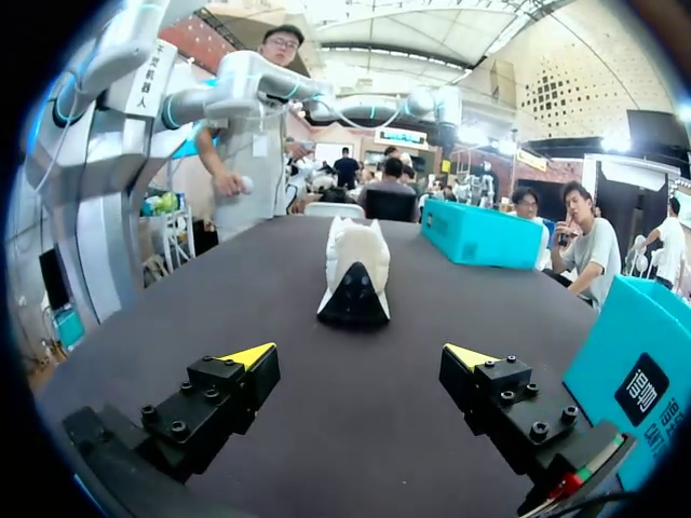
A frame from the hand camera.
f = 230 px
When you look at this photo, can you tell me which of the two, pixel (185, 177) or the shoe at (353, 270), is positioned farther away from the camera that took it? Pixel (185, 177)
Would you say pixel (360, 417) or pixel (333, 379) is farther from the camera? Pixel (333, 379)
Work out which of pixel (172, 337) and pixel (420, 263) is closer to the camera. Pixel (172, 337)
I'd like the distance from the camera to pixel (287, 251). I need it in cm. Around 53.9 centimeters
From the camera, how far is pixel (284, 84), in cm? Around 50.5 centimeters
